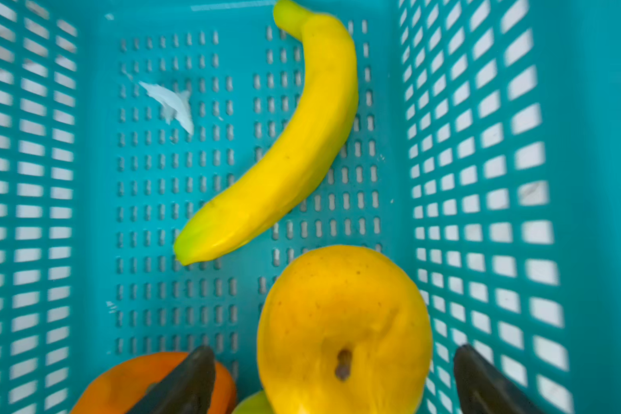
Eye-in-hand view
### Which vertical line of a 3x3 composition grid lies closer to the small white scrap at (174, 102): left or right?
Left.

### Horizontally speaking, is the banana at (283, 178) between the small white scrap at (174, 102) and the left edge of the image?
No.

